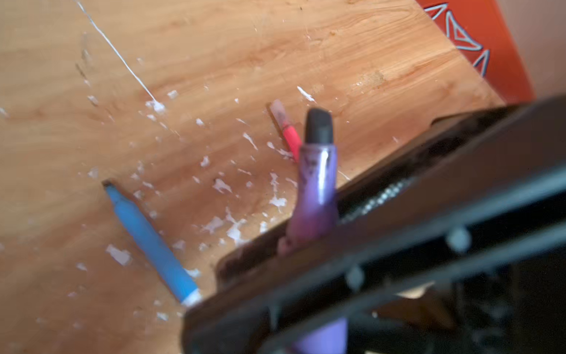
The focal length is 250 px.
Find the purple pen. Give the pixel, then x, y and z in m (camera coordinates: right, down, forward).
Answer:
(317,186), at (0.009, 0.002, 0.059)

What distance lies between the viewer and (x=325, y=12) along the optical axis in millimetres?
396

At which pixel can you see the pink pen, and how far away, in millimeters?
(290,135), 282 millimeters

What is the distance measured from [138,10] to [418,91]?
16.15 inches

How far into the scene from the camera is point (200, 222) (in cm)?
23.9

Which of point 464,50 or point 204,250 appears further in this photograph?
point 464,50

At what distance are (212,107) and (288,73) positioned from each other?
0.375 ft

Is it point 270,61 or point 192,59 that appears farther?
point 270,61

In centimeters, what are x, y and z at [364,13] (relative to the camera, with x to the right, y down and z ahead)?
(14.8, -27.6, 42.3)

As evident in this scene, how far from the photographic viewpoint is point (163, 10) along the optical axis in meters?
0.318

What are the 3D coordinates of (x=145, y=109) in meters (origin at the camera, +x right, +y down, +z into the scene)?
(-0.141, -0.066, 0.266)

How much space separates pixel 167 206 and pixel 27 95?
0.527ft

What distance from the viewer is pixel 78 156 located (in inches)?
9.32

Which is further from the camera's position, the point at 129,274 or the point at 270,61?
the point at 270,61

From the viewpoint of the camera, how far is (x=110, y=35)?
28.8 cm

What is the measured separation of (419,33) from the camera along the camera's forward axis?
446 millimetres

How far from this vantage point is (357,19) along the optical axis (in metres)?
0.411

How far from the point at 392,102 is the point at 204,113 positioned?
269 millimetres

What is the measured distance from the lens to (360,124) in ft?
1.071

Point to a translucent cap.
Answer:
(276, 108)
